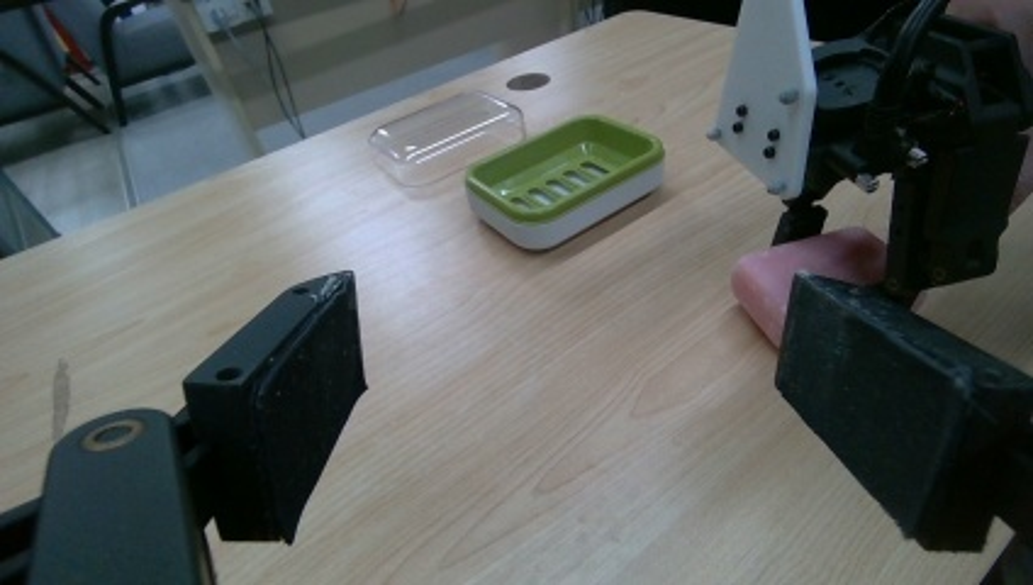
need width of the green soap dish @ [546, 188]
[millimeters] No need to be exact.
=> 138 mm
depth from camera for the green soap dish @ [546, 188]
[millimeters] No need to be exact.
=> 395 mm
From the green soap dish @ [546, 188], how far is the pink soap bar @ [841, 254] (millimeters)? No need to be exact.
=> 200 mm
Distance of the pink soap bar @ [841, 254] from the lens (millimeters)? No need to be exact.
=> 270 mm
